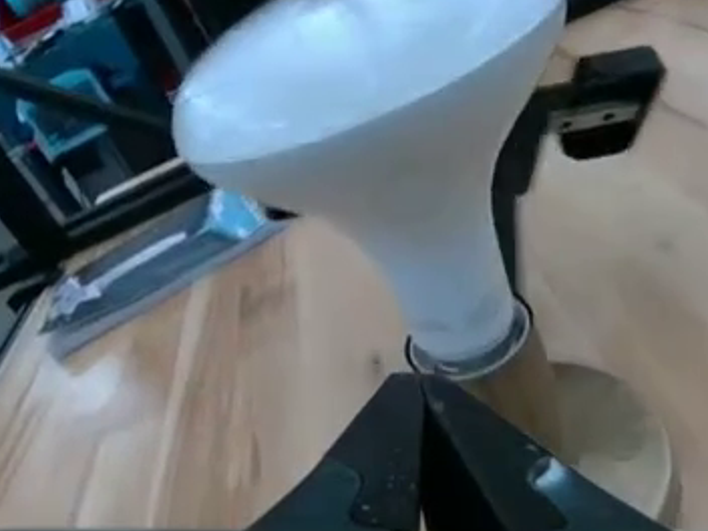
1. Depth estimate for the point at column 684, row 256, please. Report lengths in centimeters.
29.8
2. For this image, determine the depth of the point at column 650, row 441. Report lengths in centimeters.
21.6
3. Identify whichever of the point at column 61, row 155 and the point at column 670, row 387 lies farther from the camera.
point at column 61, row 155
